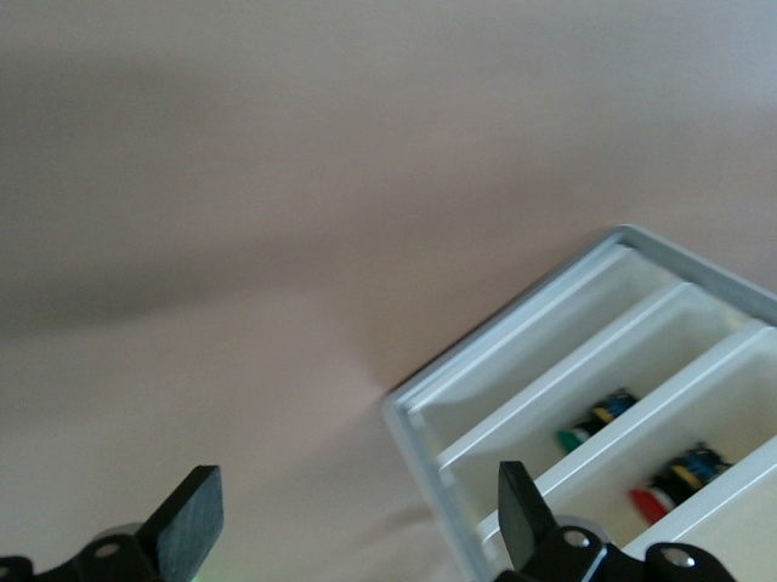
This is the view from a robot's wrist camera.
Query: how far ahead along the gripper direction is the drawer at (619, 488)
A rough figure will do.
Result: 20 cm
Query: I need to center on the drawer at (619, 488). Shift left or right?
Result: right
